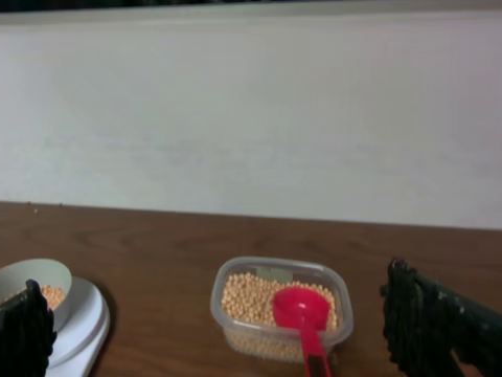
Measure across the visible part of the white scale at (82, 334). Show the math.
Physical size ≈ 5.1 cm
Edges: (62, 326), (104, 338)
Size in pixels = √((104 − 62)² + (338 − 326)²) = 44 px
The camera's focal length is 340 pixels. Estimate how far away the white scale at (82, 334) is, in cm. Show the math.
Depth = focal length × physical size / size in pixels = 340 × 5.1 / 44 = 39.4 cm
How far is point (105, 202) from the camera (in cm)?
72.1
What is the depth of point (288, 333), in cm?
35.4
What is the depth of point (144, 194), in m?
0.697
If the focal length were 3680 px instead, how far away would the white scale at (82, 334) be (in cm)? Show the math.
Depth = focal length × physical size / size in pixels = 3680 × 5.1 / 44 = 426.5 cm
